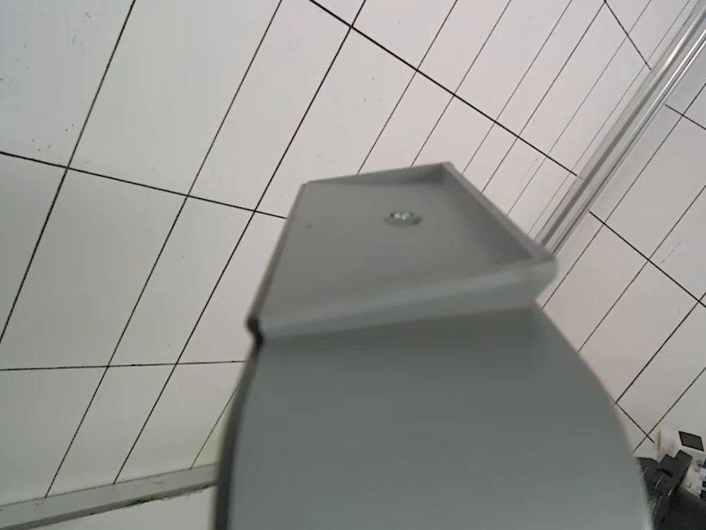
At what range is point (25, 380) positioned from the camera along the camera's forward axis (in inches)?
18.04

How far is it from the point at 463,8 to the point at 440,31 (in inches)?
1.09

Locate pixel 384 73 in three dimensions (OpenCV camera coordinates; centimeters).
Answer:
(3.0, -15.1, 45.4)

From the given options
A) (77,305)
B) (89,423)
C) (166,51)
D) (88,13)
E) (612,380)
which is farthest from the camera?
(612,380)

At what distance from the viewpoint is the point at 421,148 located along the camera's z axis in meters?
0.530

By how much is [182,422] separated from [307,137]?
0.309m

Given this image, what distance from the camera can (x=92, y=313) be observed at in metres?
0.452

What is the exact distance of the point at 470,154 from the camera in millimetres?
573

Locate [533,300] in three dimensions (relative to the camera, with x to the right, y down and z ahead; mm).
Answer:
(23, 4, 65)

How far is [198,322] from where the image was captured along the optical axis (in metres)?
0.515

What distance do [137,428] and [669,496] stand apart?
0.495 m

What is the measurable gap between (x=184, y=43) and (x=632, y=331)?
601 millimetres

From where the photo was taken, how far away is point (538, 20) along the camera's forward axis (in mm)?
504

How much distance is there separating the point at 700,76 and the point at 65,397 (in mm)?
768

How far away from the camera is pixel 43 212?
0.389m

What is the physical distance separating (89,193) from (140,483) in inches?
12.13

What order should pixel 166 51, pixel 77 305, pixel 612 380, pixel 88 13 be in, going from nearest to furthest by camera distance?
pixel 88 13
pixel 166 51
pixel 77 305
pixel 612 380

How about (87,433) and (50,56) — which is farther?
(87,433)

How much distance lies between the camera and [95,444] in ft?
1.760

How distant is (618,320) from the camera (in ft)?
2.223

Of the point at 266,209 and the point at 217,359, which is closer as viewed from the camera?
the point at 266,209

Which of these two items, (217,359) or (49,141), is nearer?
(49,141)

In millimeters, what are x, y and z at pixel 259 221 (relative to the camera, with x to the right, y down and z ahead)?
(-75, -35, 484)
